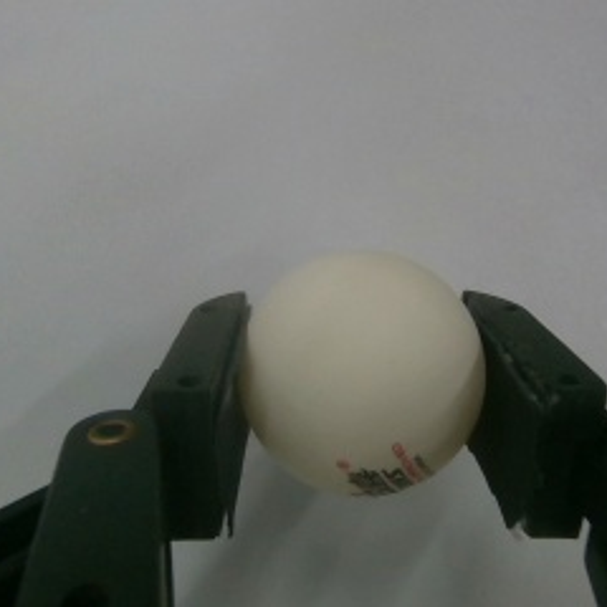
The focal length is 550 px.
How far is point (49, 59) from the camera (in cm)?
18.7
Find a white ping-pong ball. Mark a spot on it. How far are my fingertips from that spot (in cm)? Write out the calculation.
Where the fingertips would meet: pixel (348, 340), depth ≈ 11.4 cm
White ping-pong ball: pixel (362, 362), depth ≈ 6.7 cm
Ahead = object depth − fingertip depth = 6.7 − 11.4 = -4.7 cm
Right of the fingertips ≈ -0.2 cm
Down from the fingertips ≈ 0.0 cm
Distance = √(ahead² + right² + down²) = √((-4.7)² + (-0.2)² + 0.0²) = 4.7 cm
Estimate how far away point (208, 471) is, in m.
0.069
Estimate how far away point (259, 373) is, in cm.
7.4
